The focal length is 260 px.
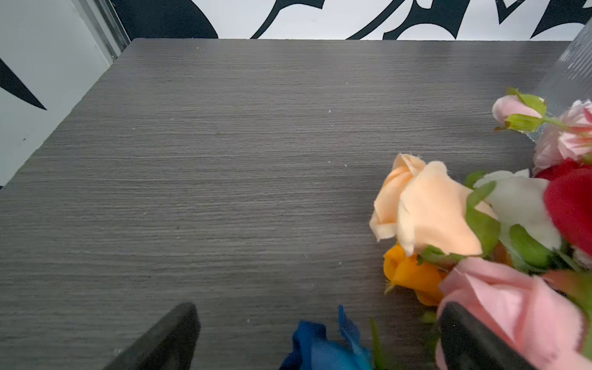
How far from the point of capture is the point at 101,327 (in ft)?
0.529

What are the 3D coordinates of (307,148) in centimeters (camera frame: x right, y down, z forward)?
(1.3, -3.3, 23.9)

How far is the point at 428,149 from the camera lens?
0.229 m

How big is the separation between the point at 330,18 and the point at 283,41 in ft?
0.269

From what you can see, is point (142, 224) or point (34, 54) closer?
point (142, 224)

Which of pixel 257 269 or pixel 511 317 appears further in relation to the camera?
pixel 257 269

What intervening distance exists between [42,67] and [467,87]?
50.9 centimetres

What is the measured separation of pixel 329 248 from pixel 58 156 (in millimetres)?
257

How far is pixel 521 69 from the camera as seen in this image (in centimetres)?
30.6

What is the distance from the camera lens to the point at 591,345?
0.273 feet

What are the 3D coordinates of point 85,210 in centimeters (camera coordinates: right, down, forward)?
(-16.0, 1.8, 21.1)

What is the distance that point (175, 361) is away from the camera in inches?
3.56

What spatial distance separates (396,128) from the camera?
249mm

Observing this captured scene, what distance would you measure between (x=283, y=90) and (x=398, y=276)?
0.754 ft

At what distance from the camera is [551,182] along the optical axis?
0.289 ft

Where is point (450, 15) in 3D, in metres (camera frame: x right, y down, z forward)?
(0.239, -0.244, 0.364)

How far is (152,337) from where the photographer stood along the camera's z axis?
0.259 ft

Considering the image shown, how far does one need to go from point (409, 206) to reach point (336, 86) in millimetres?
212

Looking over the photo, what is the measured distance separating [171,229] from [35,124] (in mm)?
264

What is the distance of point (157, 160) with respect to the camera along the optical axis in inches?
9.42

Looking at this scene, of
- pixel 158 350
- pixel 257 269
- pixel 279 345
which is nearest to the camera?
pixel 158 350

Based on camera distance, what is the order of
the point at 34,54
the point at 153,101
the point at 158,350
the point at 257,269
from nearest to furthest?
the point at 158,350 → the point at 257,269 → the point at 153,101 → the point at 34,54

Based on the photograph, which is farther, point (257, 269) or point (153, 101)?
point (153, 101)
